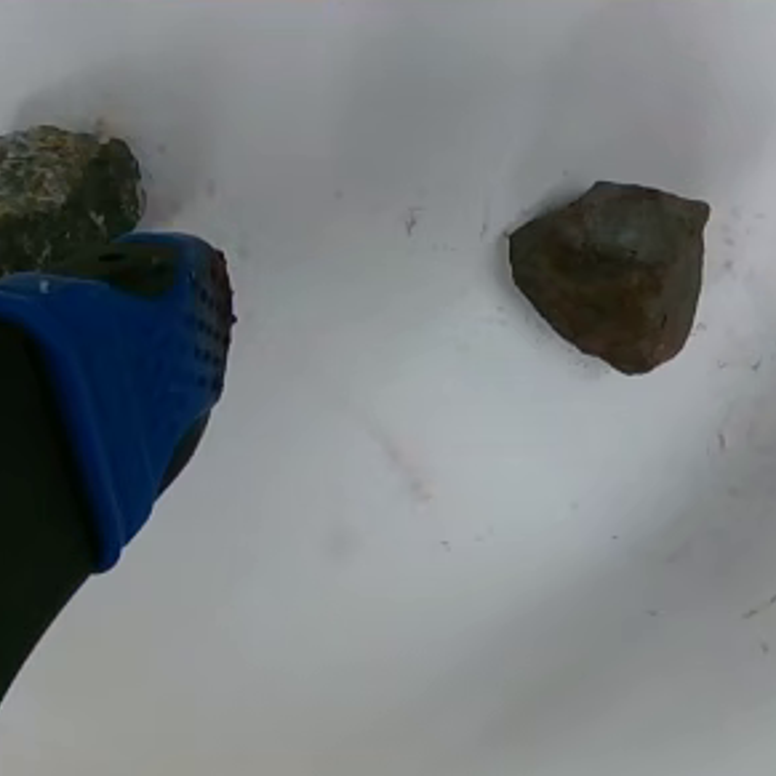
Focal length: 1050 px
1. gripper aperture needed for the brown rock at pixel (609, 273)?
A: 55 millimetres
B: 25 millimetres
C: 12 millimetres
B: 25 millimetres
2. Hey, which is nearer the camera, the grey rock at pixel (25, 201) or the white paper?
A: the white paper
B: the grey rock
B: the grey rock
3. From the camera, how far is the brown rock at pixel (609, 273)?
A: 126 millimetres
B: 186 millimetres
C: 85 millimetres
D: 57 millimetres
A: 126 millimetres
